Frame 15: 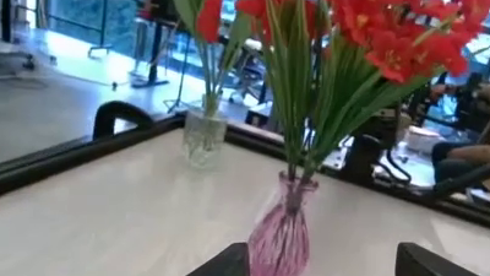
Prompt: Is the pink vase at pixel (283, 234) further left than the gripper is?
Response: Yes.

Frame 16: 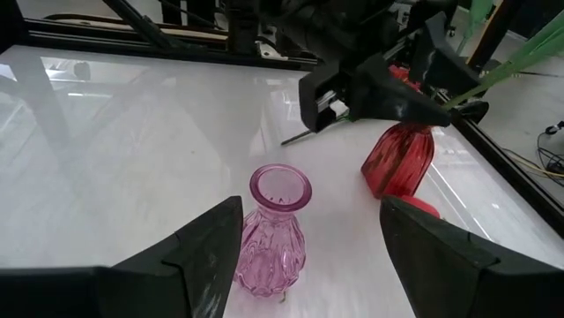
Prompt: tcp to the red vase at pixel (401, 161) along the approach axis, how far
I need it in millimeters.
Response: 191mm ahead.

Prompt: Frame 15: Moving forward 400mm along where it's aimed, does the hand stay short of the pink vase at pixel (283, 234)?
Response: No.

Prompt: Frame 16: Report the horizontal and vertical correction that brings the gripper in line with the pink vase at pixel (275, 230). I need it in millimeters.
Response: You'd go 17mm left and 51mm down.

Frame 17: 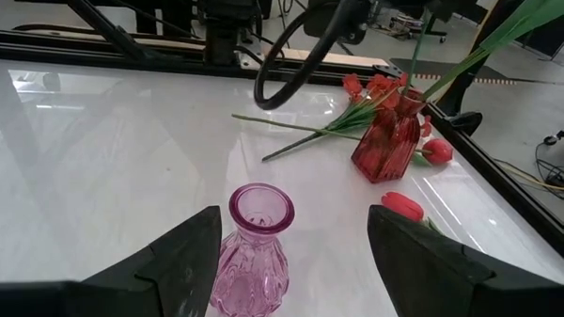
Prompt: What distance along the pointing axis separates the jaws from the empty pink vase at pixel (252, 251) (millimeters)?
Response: About 58mm, forward only.

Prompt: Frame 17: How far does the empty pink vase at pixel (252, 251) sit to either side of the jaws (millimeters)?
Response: About 20mm left.

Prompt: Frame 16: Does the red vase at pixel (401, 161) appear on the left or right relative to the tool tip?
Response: Looks like right.

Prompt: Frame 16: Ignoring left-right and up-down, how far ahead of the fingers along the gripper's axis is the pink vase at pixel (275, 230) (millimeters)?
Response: Around 60mm forward.

